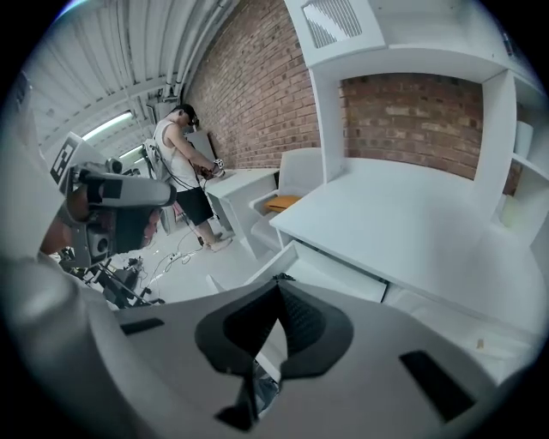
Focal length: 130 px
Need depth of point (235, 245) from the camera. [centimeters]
Depth: 153.8 cm.

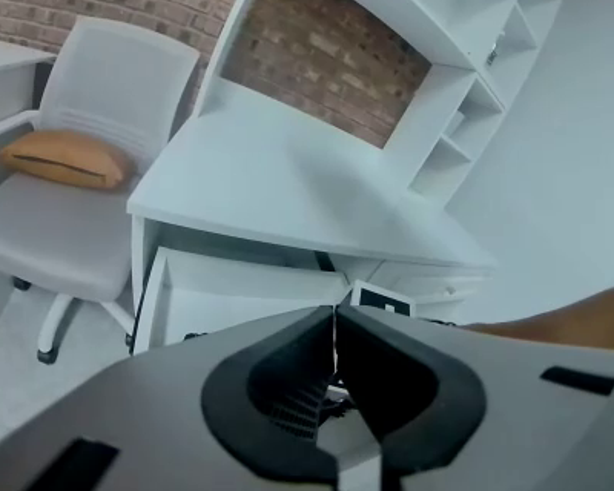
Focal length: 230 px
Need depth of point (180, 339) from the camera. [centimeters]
Depth: 33.5 cm.

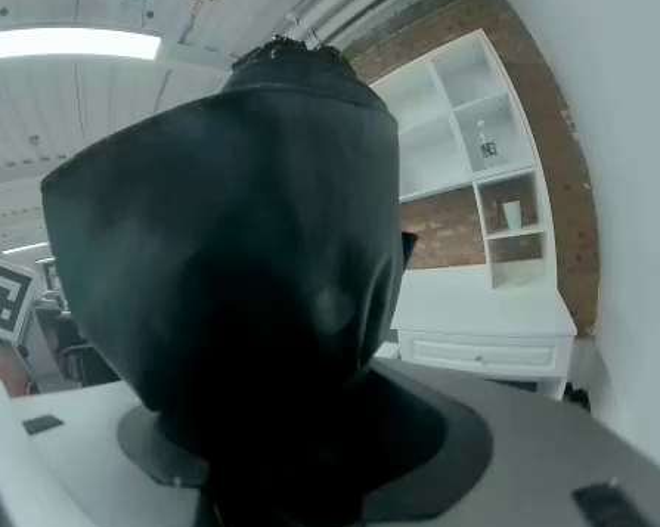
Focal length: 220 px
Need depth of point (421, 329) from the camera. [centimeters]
Depth: 79.0 cm.

